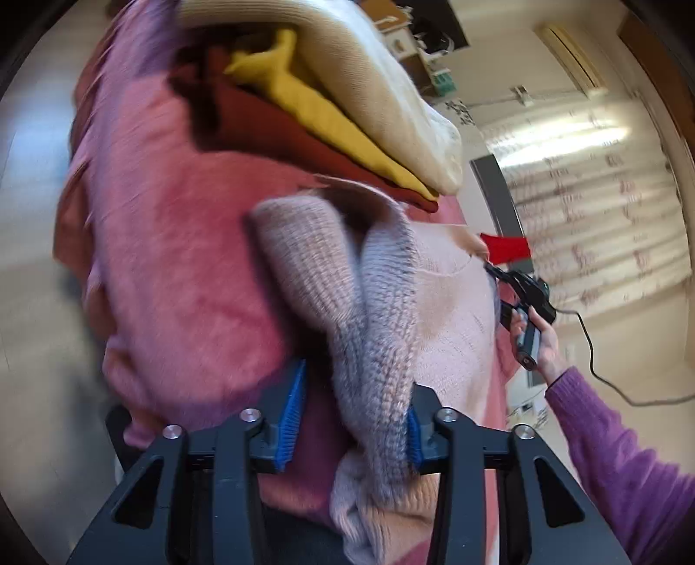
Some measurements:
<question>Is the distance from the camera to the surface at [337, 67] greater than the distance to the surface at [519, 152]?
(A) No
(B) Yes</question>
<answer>(A) No</answer>
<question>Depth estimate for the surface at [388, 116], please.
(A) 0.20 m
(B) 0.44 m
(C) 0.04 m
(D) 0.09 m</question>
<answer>(A) 0.20 m</answer>
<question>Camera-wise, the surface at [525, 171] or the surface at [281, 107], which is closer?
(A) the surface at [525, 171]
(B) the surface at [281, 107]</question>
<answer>(B) the surface at [281, 107]</answer>
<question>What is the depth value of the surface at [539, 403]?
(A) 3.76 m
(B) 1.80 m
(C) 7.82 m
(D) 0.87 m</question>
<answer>(B) 1.80 m</answer>
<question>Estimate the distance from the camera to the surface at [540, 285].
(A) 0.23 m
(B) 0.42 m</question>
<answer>(B) 0.42 m</answer>
